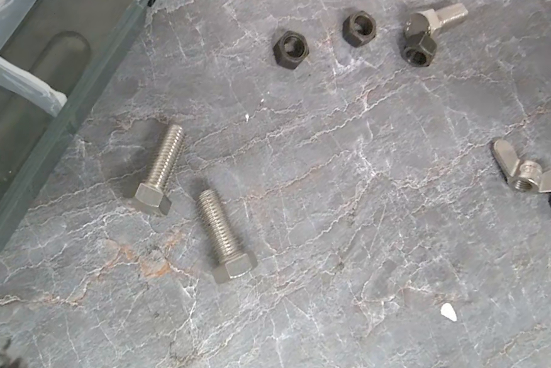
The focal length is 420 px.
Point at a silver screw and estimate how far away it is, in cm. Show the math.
Location: (235, 259)
Edges: (200, 209), (238, 276)
Size in the image = √((238 − 200)² + (276 − 209)²) = 77 px
Actual size ≈ 4.2 cm
Depth = focal length × actual size / size in the image = 420 × 4.2 / 77 = 22.9 cm
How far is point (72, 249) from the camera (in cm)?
23.7
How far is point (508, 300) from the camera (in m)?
0.293
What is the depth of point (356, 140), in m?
0.292
